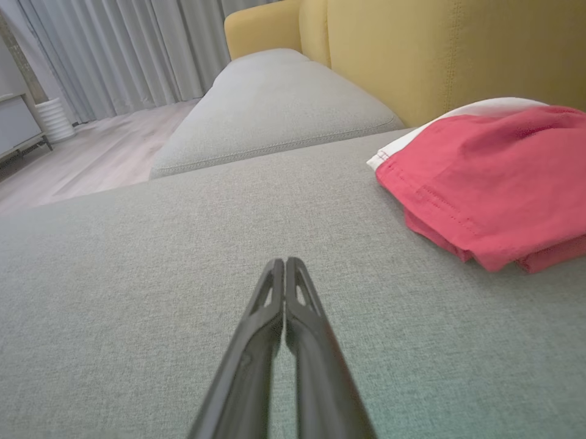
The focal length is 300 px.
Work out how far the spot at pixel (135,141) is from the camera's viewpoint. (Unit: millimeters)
The distance from the camera to the spot at pixel (135,141) is 2306 mm.

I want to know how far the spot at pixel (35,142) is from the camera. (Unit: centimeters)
The camera sees the spot at pixel (35,142) at a depth of 246.4 cm.

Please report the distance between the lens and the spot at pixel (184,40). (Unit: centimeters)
The camera sees the spot at pixel (184,40) at a depth of 322.4 cm.

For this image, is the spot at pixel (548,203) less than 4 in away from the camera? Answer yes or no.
no

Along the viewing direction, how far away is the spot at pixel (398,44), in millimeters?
In this image, the depth of the spot at pixel (398,44) is roughly 667 mm.

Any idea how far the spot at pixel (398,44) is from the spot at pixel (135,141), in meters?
The vector from the spot at pixel (398,44) to the spot at pixel (135,141) has a length of 2.189 m.

